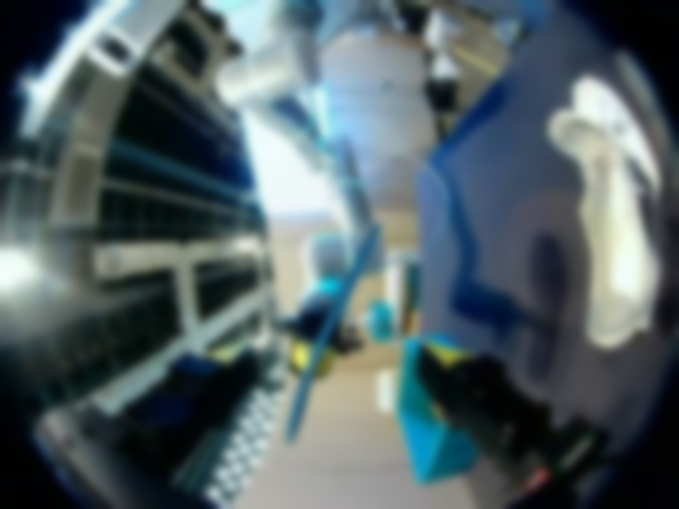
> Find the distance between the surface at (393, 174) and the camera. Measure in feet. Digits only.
6.7
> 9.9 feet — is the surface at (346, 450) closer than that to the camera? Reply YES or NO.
YES
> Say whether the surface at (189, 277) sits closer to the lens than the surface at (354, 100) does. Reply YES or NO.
NO
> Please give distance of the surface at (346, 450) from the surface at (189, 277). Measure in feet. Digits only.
14.3
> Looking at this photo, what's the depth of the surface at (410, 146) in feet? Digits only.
6.4
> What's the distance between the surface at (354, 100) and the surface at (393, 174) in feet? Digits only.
3.0
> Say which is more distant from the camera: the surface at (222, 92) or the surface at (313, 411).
surface at (313, 411)
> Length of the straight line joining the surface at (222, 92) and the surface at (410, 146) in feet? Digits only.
6.9
